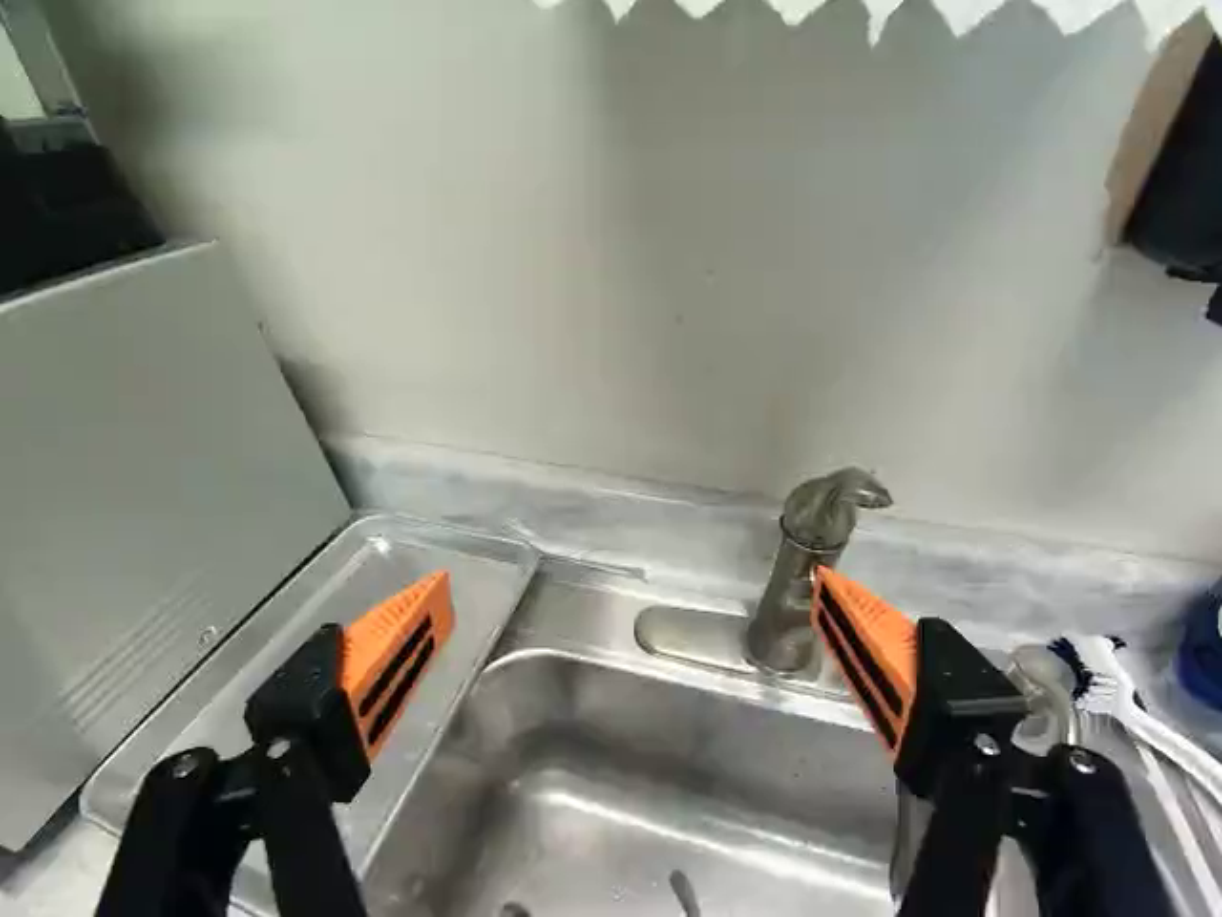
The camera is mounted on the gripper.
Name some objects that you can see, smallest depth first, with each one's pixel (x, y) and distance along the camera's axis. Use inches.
metal faucet: [818, 520]; 12.0 in
white dish brush: [1106, 688]; 13.7 in
stainless steel sink: [583, 770]; 19.5 in
metal tray: [377, 556]; 20.2 in

